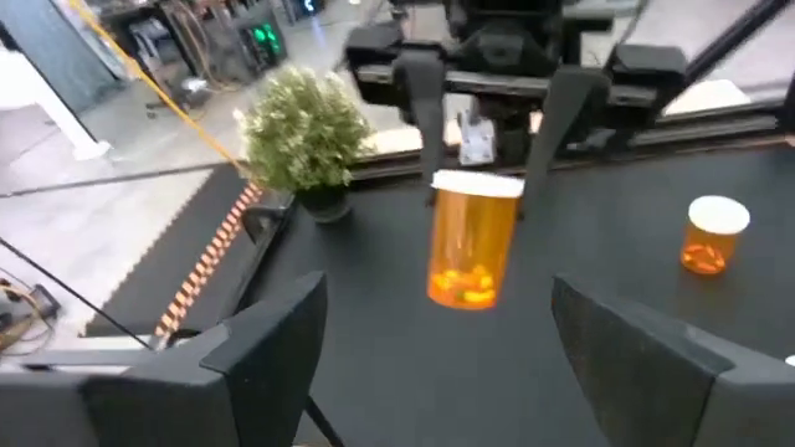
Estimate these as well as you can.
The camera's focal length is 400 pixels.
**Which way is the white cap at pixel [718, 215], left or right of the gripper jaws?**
right

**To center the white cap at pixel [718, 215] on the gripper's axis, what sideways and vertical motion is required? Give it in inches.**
right: 11.4 inches, down: 2.5 inches

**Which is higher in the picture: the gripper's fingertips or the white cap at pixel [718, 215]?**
the white cap at pixel [718, 215]

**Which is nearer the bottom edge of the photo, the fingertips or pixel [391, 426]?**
pixel [391, 426]

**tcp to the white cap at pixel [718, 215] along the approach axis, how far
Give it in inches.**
approximately 10.4 inches

